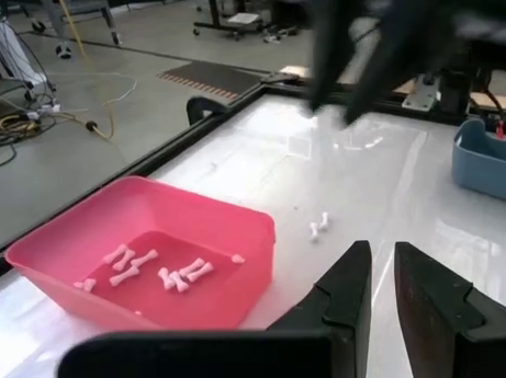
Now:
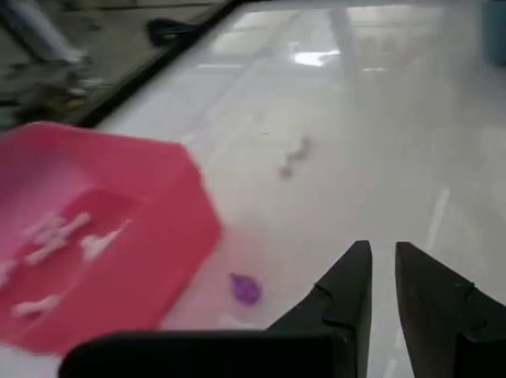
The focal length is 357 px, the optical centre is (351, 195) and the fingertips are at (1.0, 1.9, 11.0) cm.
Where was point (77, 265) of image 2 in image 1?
[152, 291]
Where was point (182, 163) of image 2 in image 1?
[266, 230]
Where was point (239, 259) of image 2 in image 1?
[285, 303]
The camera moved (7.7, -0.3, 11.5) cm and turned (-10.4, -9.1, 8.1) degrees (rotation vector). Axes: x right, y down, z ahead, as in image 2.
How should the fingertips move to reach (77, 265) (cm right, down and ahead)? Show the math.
In image 1: (152, 291)
Lens distortion: small
With the camera's turn undone = (152, 291) rotated by (10.4, 9.1, -8.1) degrees = (235, 240)
Disparity in x = 235 - 77 = 158 px
Pixels from centre = 235 - 351 = -116 px
Depth = (focal length × move right - pixels from centre × move ahead) / disparity = (357 × 7.7 - (-116) × 11.5) / 158 = (2748.9 - (-1334)) / 158 = 4082.9 / 158 = 25.8 cm
Right of the camera ≈ -20.1 cm
Down from the camera ≈ 5.2 cm
From the fingertips = (right, down, depth) - fingertips = (-20.1, 5.2, 25.8) - (1.0, 1.9, 11.0) = (-21.1, 3.3, 14.8) cm
Between the fingers? no
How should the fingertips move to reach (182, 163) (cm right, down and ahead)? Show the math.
In image 1: (266, 230)
Lens distortion: small
With the camera's turn undone = (266, 230) rotated by (10.4, 9.1, -8.1) degrees = (325, 172)
Disparity in x = 325 - 182 = 143 px
Pixels from centre = 325 - 351 = -26 px
Depth = (focal length × move right - pixels from centre × move ahead) / disparity = (357 × 7.7 - (-26) × 11.5) / 143 = (2748.9 - (-299)) / 143 = 3047.9 / 143 = 21.3 cm
Right of the camera = (x - centre x) × depth / focal length = (182 - 351) × 21.3 / 357 = -10.1 cm
Down from the camera = (y - centre y) × depth / focal length = (163 - 195) × 21.3 / 357 = -1.9 cm
From the fingertips = (right, down, depth) - fingertips = (-10.1, -1.9, 21.3) - (1.0, 1.9, 11.0) = (-11.1, -3.8, 10.3) cm
Between the fingers? no
